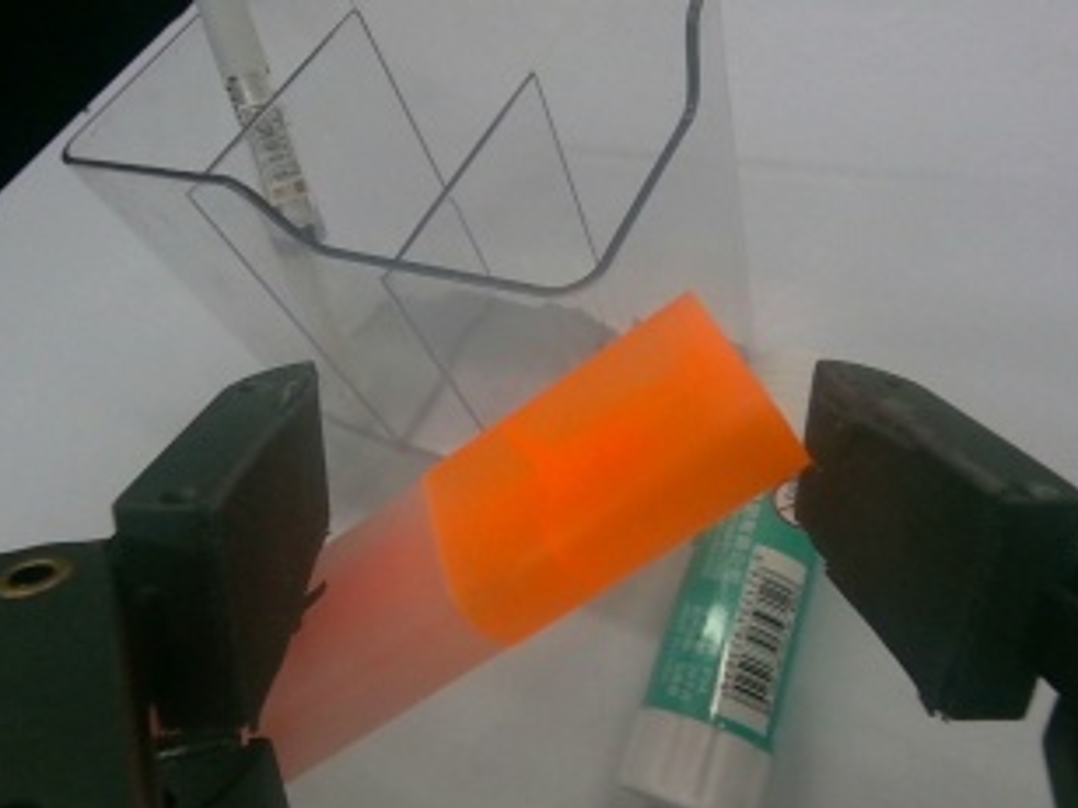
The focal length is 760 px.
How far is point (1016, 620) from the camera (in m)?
0.070
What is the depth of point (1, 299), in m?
0.350
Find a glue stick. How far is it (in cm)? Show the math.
Location: (698, 746)
Endpoints: (667, 634), (789, 667)
Span in pixels = √((789 - 667)² + (667 - 634)²) = 126 px
Actual span ≈ 2.2 cm
Depth = focal length · actual span / span in pixels = 760 · 2.2 / 126 = 13.3 cm
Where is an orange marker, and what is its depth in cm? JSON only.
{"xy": [652, 442], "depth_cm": 7.6}
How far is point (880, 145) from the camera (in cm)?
22.6
